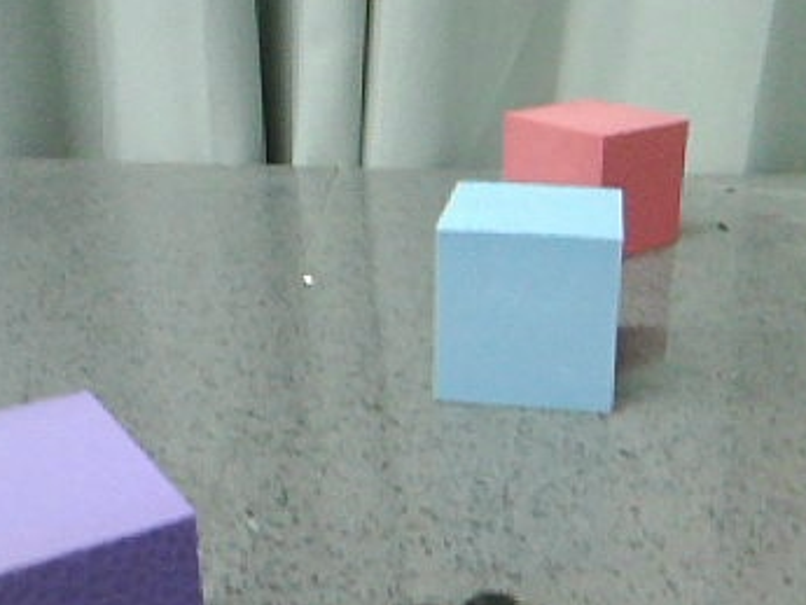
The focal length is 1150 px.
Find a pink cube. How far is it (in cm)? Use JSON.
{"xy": [585, 143], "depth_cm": 50.9}
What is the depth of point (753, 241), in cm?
56.3
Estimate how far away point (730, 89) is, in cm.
67.3
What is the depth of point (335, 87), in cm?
66.8
